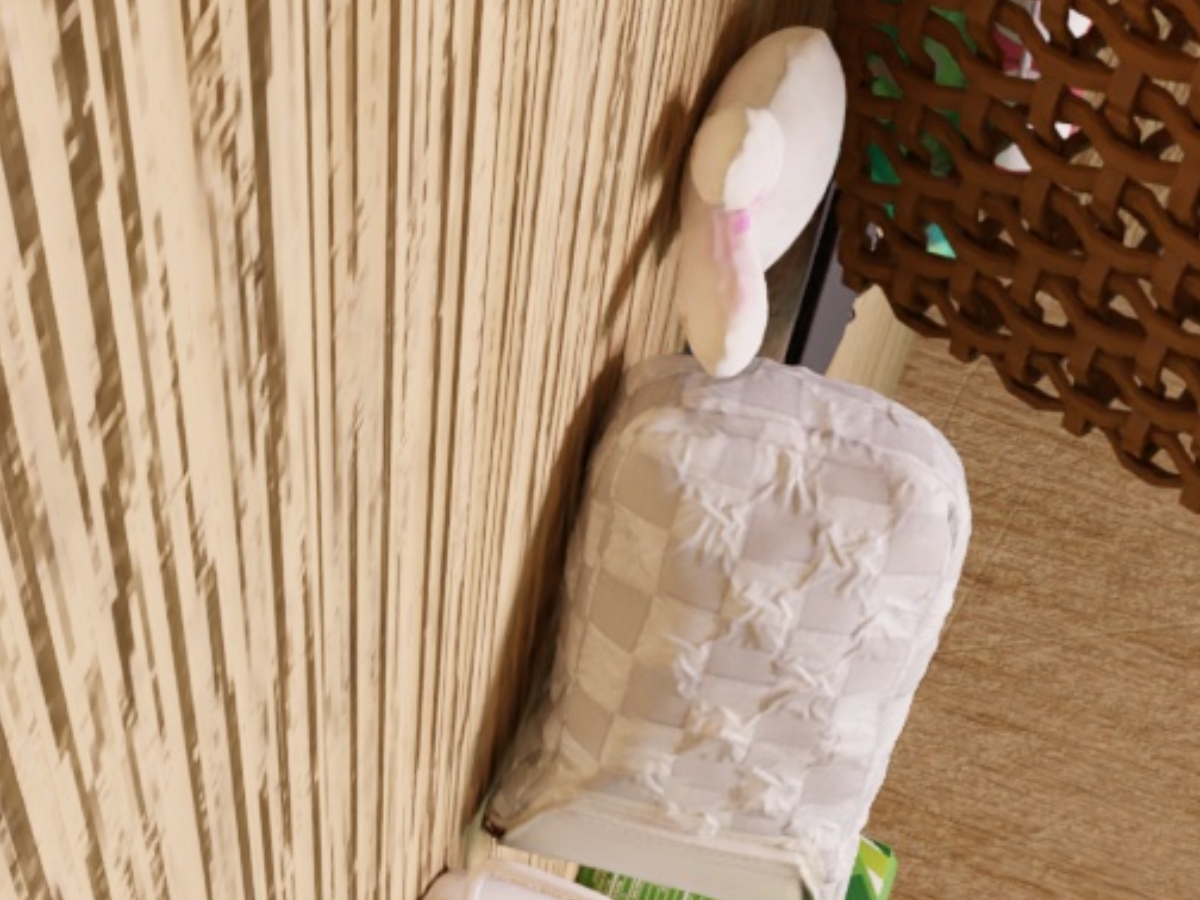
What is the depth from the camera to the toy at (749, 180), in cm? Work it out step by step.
Edge pixels: (825, 32), (691, 351)
Real size parallel to the image plane ~ 9.3 cm
Apparent size = sqrt((825 - 691)**2 + (351 - 32)**2) = 346 px
Focal length ~ 2180 px
Distance from the camera = focal length * real size / apparent size = 2180 * 9.3 / 346 = 58.6 cm
